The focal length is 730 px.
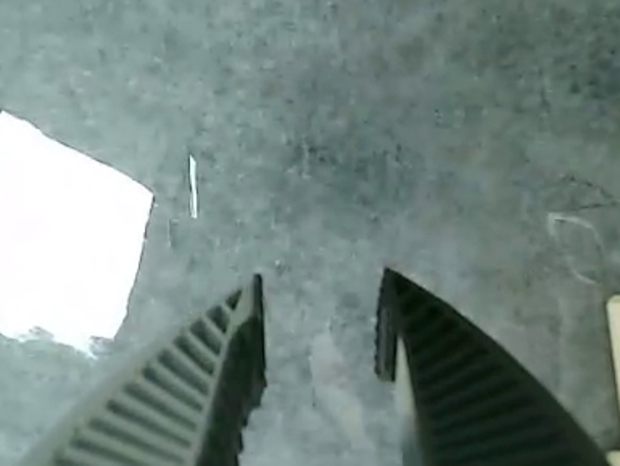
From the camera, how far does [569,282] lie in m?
0.163

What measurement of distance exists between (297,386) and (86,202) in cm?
6.2

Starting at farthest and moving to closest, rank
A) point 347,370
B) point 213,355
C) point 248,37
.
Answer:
point 347,370 > point 248,37 > point 213,355

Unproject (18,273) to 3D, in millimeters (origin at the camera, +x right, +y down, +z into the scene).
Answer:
(-62, 8, 158)

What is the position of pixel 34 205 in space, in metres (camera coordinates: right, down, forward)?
(-0.058, -0.006, 0.154)

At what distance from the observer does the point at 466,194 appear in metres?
0.156

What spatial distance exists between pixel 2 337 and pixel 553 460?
123 millimetres

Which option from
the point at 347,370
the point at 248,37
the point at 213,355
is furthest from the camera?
the point at 347,370

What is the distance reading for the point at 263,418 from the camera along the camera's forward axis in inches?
6.74

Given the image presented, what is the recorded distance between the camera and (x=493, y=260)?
0.527ft

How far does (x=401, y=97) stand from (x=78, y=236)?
7.4 centimetres

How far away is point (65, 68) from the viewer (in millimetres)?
145

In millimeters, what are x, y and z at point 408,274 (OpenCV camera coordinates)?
(22, 9, 161)

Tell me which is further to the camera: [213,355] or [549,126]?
[549,126]

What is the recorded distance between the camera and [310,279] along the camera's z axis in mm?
161

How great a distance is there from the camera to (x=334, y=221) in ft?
0.514

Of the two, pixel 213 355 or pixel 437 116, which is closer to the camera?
pixel 213 355

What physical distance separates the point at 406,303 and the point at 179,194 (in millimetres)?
57

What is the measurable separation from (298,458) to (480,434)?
0.301 ft

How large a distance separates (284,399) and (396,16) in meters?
0.089

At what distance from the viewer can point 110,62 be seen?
14.5 centimetres

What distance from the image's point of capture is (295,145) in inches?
5.95

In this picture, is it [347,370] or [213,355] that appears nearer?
[213,355]
